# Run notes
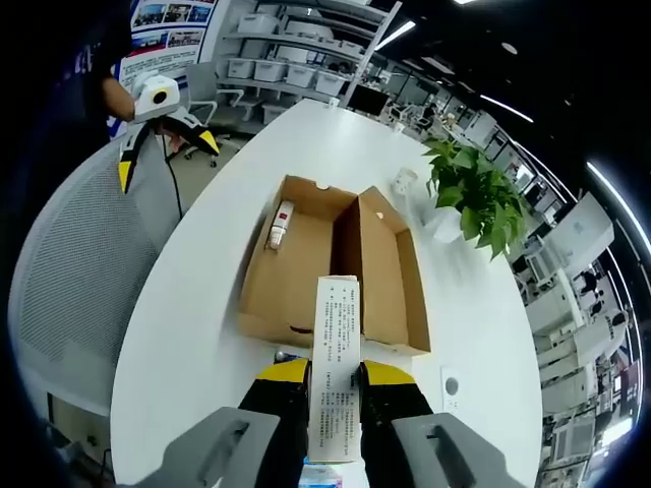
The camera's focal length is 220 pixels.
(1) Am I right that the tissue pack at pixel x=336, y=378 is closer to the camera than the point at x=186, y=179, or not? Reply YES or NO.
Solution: YES
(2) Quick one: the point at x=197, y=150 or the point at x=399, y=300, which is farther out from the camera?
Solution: The point at x=197, y=150
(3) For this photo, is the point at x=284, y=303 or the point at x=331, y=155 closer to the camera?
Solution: The point at x=284, y=303
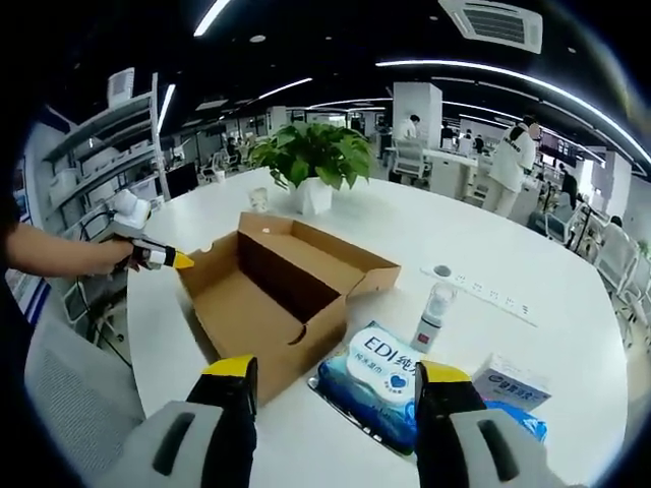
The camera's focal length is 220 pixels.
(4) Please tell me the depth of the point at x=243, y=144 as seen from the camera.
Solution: 480.3 cm
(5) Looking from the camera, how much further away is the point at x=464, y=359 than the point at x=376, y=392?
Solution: 8.2 cm
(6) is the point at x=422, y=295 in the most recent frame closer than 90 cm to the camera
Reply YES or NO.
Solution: YES
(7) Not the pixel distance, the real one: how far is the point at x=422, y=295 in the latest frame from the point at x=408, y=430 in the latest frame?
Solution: 26.1 cm
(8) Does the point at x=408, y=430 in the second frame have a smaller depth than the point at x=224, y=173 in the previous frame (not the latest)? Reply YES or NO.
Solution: YES
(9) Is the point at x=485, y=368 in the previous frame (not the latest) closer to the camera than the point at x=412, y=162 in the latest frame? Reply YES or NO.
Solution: YES
